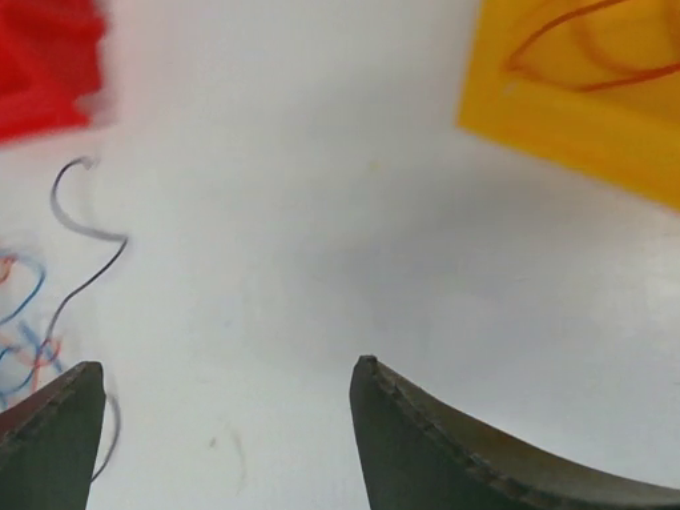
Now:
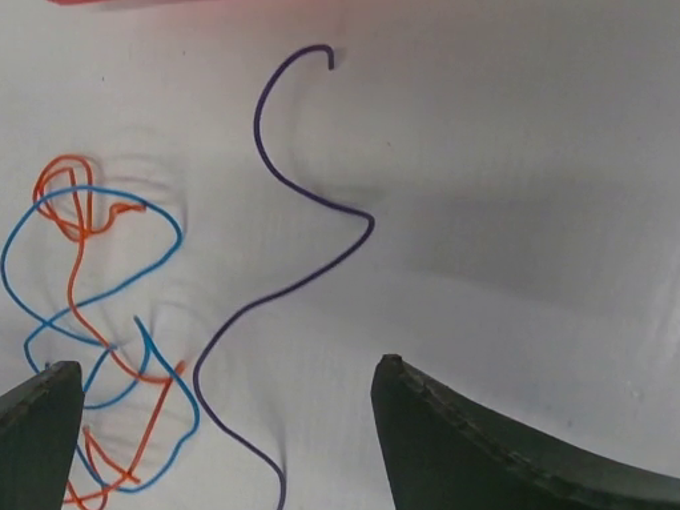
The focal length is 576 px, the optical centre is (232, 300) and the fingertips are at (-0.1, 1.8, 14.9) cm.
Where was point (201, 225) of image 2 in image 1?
[53, 264]
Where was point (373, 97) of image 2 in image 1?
[113, 180]
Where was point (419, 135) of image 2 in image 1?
[137, 194]
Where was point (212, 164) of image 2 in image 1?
[51, 230]
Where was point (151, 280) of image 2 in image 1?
[33, 303]
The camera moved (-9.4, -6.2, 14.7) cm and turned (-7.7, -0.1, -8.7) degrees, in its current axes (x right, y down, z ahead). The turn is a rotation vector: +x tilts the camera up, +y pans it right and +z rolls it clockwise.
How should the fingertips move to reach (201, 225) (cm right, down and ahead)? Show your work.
Match in image 1: (53, 264)
Lens distortion: small
Without the rotation = (53, 264) rotated by (7.7, 0.1, 8.7) degrees = (64, 158)
Shift in x = 64 - 201 = -137 px
Pixels from centre = 64 - 232 = -168 px
Depth = (focal length × move right - pixels from centre × move ahead) / shift = (576 × (-9.4) - (-168) × 14.7) / (-137) = (-5414.4 - (-2469.6)) / (-137) = -2944.8 / (-137) = 21.5 cm
Right of the camera = (x - centre x) × depth / focal length = (201 - 232) × 21.5 / 576 = -1.2 cm
Down from the camera = (y - centre y) × depth / focal length = (225 - 300) × 21.5 / 576 = -2.8 cm
From the fingertips = (right, down, depth) - fingertips = (-1.2, -2.8, 21.5) - (-0.1, 1.8, 14.9) = (-1.1, -4.6, 6.6) cm
If I closed now, would that point be between the fingertips? no
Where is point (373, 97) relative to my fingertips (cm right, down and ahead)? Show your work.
Match in image 1: (113, 180)
Lens distortion: small
Without the rotation = (113, 180) rotated by (7.7, 0.1, 8.7) degrees = (136, 79)
Shift in x = 136 - 373 = -237 px
Pixels from centre = 136 - 232 = -96 px
Depth = (focal length × move right - pixels from centre × move ahead) / shift = (576 × (-9.4) - (-96) × 14.7) / (-237) = (-5414.4 - (-1411.2)) / (-237) = -4003.2 / (-237) = 16.9 cm
Right of the camera = (x - centre x) × depth / focal length = (373 - 232) × 16.9 / 576 = 4.1 cm
Down from the camera = (y - centre y) × depth / focal length = (97 - 300) × 16.9 / 576 = -6.0 cm
From the fingertips = (right, down, depth) - fingertips = (4.1, -6.0, 16.9) - (-0.1, 1.8, 14.9) = (4.2, -7.8, 2.0) cm
If I closed now, would that point be between the fingertips? no
